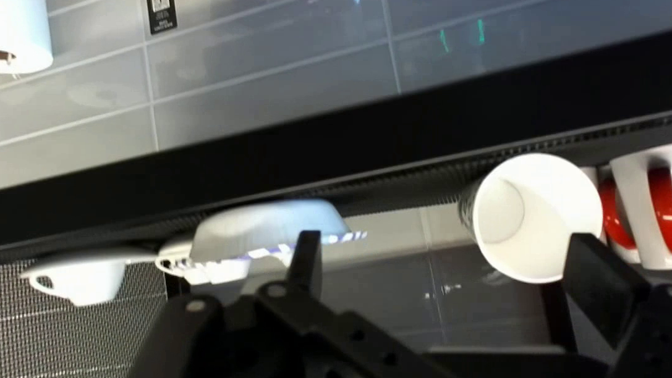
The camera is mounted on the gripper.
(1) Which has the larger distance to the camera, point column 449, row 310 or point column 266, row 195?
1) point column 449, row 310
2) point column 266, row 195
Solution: 1) point column 449, row 310
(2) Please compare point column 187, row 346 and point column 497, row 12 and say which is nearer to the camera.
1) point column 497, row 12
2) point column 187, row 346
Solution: 2) point column 187, row 346
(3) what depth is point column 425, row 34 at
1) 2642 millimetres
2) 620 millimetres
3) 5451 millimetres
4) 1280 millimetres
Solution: 2) 620 millimetres
